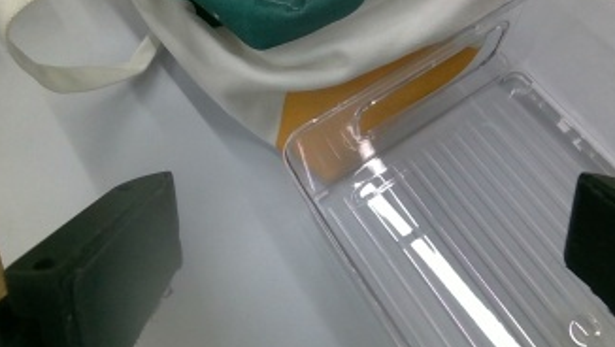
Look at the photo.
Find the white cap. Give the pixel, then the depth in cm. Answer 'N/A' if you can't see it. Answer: N/A
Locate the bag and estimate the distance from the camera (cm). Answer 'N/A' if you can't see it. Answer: x=385, y=19, 16.5 cm
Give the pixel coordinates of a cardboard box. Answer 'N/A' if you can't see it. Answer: N/A
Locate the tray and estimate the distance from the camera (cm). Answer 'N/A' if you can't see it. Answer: x=498, y=246, 20.2 cm
